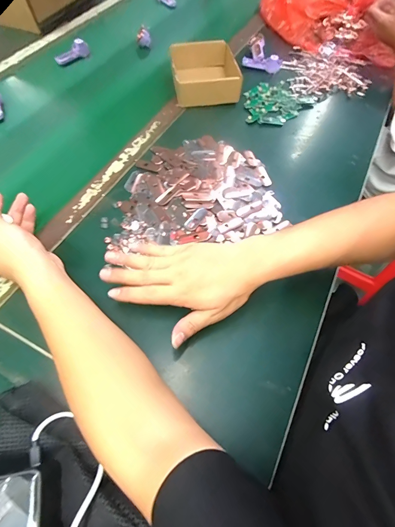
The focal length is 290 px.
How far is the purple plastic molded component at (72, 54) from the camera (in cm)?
74.3
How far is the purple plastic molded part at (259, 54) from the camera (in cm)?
73.8
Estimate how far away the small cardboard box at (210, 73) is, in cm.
66.8
